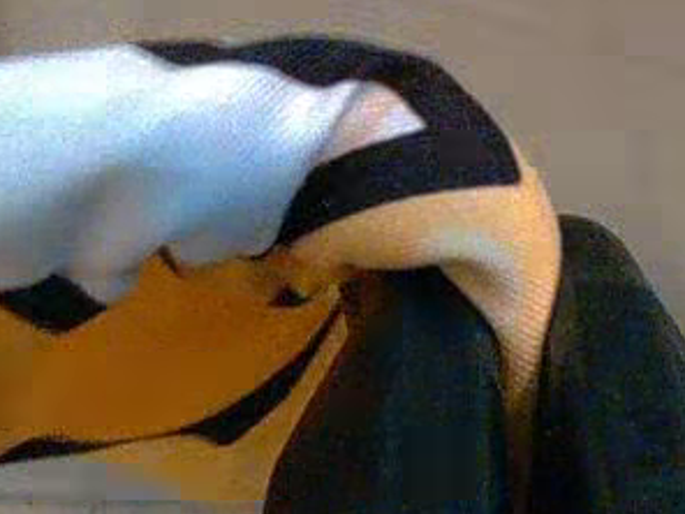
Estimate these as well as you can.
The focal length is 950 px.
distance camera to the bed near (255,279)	not found
pixel of the cloth	(128,281)
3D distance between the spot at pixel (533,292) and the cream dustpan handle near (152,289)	not in this picture
line length the spot at pixel (415,128) to the spot at pixel (639,329)	2.4 cm
